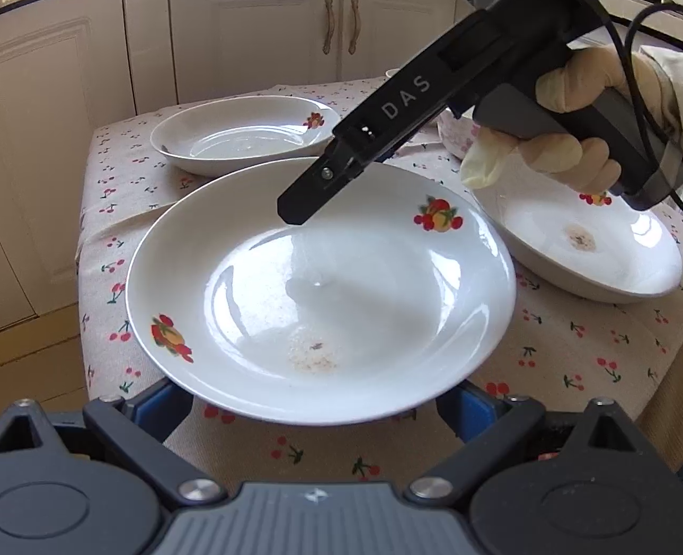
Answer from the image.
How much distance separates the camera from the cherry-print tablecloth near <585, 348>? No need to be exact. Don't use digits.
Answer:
nineteen centimetres
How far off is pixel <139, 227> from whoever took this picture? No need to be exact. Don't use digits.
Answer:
twenty-six centimetres
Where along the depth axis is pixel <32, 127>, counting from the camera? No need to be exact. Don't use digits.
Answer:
fifty-four centimetres
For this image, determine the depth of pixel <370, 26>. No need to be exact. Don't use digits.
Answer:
eighty-one centimetres
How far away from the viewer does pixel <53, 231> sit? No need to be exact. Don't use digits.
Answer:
sixty-eight centimetres
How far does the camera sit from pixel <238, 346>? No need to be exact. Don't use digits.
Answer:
seventeen centimetres
